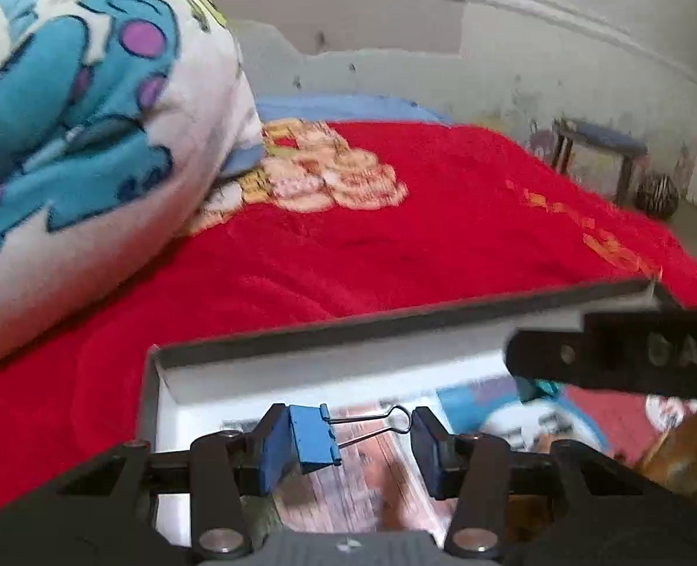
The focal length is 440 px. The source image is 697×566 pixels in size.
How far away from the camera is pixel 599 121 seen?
149.7 cm

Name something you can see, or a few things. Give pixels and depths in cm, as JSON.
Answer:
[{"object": "open grey box", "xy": [355, 323], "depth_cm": 20.9}, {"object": "blue binder clip", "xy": [316, 443], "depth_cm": 14.2}]

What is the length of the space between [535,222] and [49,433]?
0.41 meters

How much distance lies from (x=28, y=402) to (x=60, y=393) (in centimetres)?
2.3

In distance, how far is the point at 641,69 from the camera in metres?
1.45

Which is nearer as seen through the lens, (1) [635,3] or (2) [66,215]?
(2) [66,215]

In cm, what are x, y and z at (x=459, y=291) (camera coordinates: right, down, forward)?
(7.6, 0.5, 29.0)

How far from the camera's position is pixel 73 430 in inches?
7.20

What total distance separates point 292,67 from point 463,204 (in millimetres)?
774

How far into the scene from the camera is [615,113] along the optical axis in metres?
1.51

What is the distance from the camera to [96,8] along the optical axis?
0.710 ft

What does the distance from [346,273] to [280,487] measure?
167mm

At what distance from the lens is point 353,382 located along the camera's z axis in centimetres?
21.3

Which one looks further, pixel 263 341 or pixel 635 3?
pixel 635 3

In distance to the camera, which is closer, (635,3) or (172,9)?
(172,9)

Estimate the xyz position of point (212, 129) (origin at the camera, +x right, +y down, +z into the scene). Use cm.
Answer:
(-10.2, -11.7, 30.2)

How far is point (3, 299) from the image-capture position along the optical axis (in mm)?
195

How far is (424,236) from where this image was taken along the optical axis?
1.141ft
